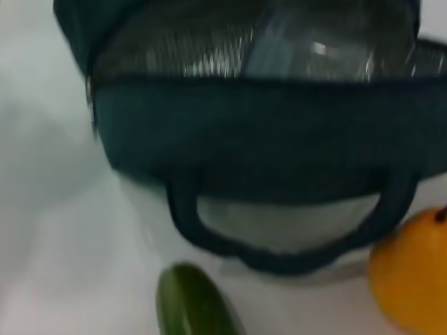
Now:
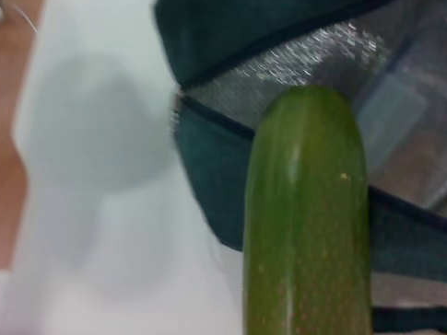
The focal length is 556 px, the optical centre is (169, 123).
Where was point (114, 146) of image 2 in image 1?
[46, 171]
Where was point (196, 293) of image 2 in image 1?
[128, 278]
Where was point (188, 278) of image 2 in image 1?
[120, 267]
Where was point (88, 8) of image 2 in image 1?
[17, 68]
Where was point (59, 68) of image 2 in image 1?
out of view
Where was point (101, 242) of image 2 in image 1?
[37, 250]
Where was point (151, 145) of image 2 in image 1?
[80, 165]
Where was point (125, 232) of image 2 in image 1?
[59, 238]
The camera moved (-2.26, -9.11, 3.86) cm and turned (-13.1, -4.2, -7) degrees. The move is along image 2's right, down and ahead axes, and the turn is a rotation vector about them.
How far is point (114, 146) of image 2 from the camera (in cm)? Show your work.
Same point in image 1: (46, 171)
Lens distortion: small
Corrected for the turn = (46, 171) rotated by (13.1, 4.2, 7) degrees = (90, 31)
Shift in y = 31 - 146 = -115 px
Pixels from centre = 31 - 123 = -92 px
Depth = (focal length · move down - pixels from centre · move ahead) / shift = (556 · (-9.11) - (-92) · 3.86) / (-115) = (-5065.16 - (-355.12)) / (-115) = -4710.04 / (-115) = 41.0 cm
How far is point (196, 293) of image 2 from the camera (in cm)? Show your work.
Same point in image 1: (128, 278)
Lens distortion: small
Corrected for the turn = (128, 278) rotated by (13.1, 4.2, 7) degrees = (159, 144)
Shift in y = 144 - 293 = -149 px
Pixels from centre = 144 - 123 = 21 px
Depth = (focal length · move down - pixels from centre · move ahead) / shift = (556 · (-9.11) - 21 · 3.86) / (-149) = (-5065.16 - 81.06) / (-149) = -5146.22 / (-149) = 34.5 cm
